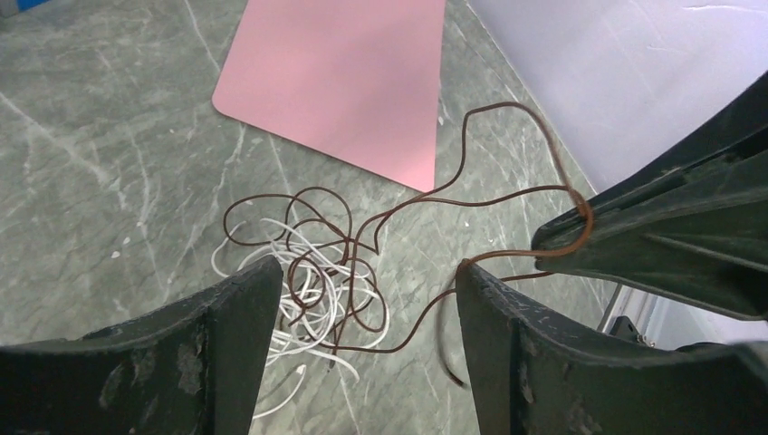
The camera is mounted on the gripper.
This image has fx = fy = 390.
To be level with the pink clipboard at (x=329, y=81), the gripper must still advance 25.9 cm.
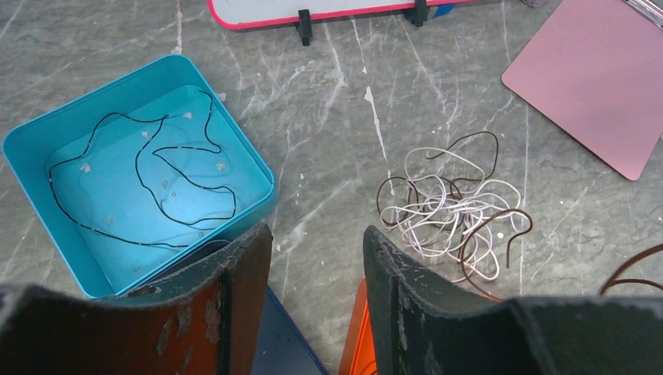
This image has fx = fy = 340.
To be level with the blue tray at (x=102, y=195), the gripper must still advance 12.9 cm.
